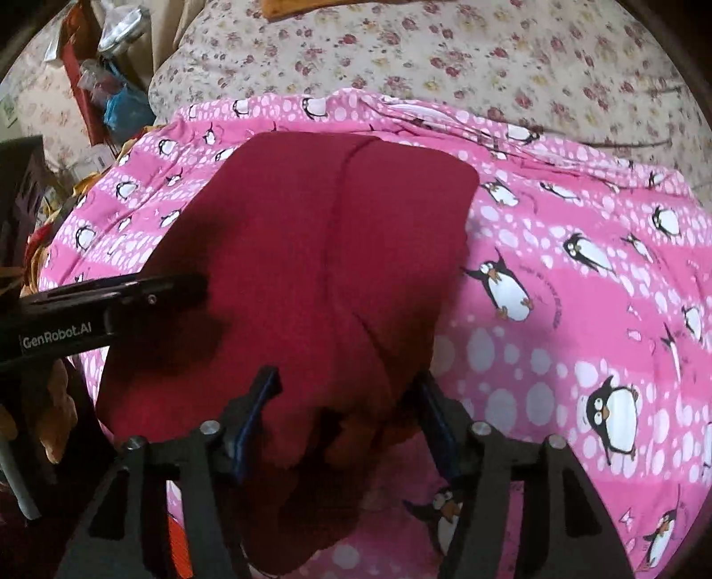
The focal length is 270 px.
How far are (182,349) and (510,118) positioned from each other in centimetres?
44.2

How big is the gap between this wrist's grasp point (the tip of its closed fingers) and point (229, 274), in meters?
0.084

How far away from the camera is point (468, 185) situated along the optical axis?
0.402 ft

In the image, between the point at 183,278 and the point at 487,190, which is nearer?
the point at 183,278

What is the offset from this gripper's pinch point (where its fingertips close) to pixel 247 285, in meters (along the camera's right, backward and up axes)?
(-0.050, -0.004, 0.046)

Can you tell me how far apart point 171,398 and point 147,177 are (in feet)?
1.836

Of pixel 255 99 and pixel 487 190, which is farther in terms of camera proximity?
pixel 255 99

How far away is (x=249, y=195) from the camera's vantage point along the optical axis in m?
0.160

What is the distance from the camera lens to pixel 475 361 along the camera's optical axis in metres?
0.132

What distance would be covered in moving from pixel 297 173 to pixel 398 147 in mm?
65

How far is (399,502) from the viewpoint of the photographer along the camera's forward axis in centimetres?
10.2

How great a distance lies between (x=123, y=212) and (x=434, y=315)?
59.3 cm

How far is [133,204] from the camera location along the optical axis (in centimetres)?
40.6

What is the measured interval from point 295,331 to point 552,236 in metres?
0.219

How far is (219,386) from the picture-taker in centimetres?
11.5

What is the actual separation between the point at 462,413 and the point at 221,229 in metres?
0.162

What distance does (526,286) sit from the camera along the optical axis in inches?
6.03

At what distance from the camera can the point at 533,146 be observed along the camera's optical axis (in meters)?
0.254

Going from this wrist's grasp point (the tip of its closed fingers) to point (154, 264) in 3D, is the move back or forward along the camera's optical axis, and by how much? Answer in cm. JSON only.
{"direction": "forward", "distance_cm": 2.3}

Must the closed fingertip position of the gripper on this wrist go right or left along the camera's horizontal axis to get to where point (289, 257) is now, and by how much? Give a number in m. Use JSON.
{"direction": "left", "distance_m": 0.027}

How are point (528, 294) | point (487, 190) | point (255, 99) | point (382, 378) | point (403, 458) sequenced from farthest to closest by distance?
point (255, 99) > point (487, 190) > point (528, 294) > point (403, 458) > point (382, 378)

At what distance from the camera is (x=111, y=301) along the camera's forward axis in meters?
0.077

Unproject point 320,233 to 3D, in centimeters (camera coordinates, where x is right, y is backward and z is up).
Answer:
(-1.1, -12.5, 3.3)

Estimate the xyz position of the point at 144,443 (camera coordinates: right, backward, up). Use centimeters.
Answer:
(-6.3, -6.1, -4.4)

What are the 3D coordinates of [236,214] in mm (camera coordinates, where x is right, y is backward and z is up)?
(-68, -157, 57)

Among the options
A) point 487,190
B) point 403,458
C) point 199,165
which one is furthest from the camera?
point 199,165

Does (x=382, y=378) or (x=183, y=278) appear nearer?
(x=382, y=378)
